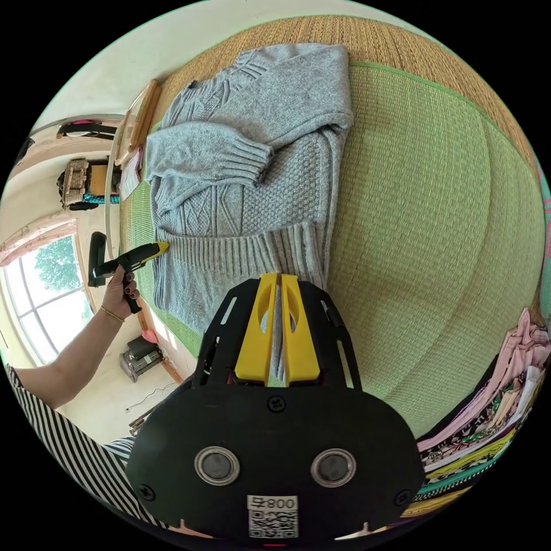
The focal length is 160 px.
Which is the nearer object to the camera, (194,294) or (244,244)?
(244,244)

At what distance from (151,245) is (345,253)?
0.424 m

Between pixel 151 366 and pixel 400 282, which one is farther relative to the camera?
pixel 151 366

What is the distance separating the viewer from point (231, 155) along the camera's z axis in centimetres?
19.6

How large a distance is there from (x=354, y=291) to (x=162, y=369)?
4395 millimetres

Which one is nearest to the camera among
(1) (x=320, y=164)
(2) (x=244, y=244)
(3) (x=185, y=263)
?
(1) (x=320, y=164)

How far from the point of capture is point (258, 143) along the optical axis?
0.172 meters

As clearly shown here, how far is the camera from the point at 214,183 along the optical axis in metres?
0.229

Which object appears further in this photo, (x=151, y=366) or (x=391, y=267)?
(x=151, y=366)

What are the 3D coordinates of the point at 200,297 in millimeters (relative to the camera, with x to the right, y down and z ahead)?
(-183, 42, 354)

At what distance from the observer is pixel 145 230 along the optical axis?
0.469m

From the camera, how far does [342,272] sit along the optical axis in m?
0.205

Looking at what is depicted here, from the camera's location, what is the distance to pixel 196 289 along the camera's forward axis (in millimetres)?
354

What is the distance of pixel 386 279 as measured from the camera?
0.179 metres

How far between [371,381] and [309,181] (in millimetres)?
324

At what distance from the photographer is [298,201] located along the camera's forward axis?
0.186 metres

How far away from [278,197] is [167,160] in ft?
1.059

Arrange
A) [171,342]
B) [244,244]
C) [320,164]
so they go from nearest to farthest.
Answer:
[320,164]
[244,244]
[171,342]

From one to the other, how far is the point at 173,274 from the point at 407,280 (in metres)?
0.504

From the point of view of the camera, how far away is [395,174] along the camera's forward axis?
0.452ft

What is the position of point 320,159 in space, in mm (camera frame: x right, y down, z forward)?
(49, -141, 156)

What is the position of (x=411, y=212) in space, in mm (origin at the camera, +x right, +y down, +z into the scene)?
(157, -79, 143)

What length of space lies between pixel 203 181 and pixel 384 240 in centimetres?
29.5
